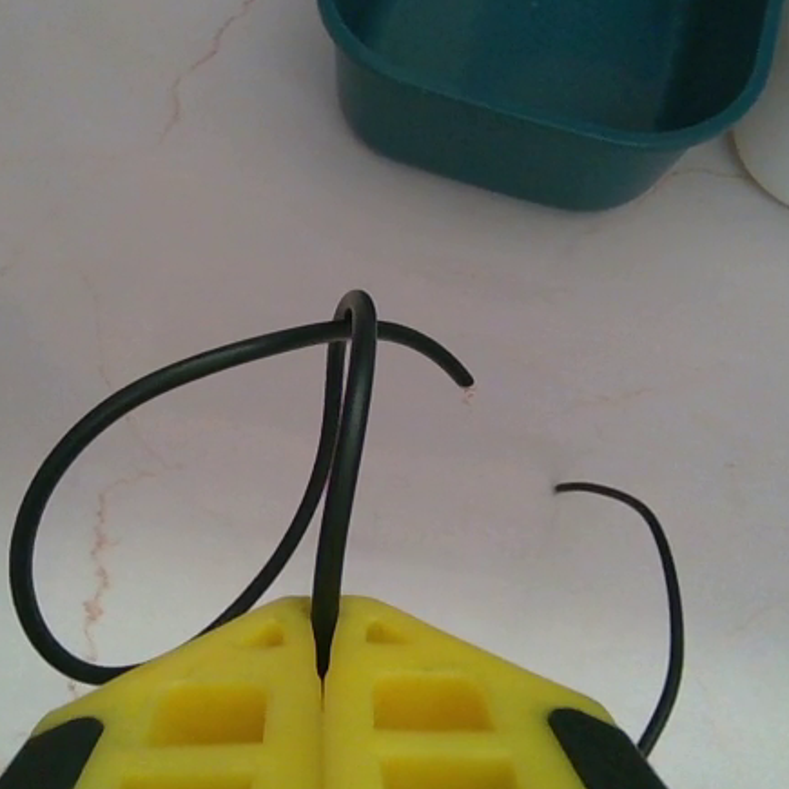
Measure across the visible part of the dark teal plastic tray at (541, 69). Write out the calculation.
Actual span: about 14.8 cm
Edge pixels: (338, 74), (766, 74)
Span in the image = 766 - 338 = 428 px
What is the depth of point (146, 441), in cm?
26.6
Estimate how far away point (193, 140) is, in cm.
31.0
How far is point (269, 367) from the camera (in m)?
0.28
